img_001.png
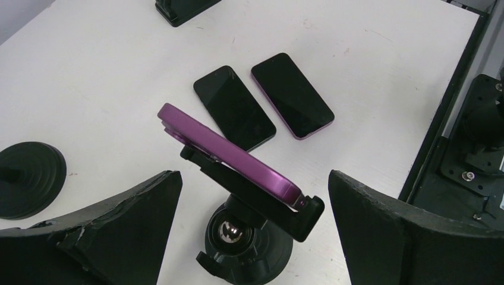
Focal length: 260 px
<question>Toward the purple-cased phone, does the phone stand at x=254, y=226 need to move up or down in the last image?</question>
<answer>up</answer>
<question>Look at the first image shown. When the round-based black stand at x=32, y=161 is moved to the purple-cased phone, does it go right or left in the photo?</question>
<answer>right</answer>
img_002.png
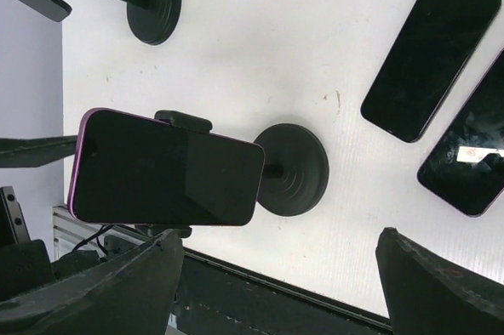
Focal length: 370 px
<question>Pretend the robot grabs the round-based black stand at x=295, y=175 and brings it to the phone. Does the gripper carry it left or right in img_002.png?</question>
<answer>right</answer>
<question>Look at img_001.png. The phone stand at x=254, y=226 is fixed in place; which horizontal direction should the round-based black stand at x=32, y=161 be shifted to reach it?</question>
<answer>right</answer>
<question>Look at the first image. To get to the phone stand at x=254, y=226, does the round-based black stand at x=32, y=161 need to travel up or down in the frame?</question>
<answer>down</answer>
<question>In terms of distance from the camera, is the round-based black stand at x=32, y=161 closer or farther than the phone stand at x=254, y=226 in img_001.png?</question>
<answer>farther</answer>
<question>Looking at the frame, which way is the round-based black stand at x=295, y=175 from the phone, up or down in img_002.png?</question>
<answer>down</answer>
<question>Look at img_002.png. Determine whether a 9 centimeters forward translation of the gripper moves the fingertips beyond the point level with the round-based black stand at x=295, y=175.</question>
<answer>no</answer>
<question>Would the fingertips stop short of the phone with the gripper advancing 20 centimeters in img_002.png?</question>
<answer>yes</answer>
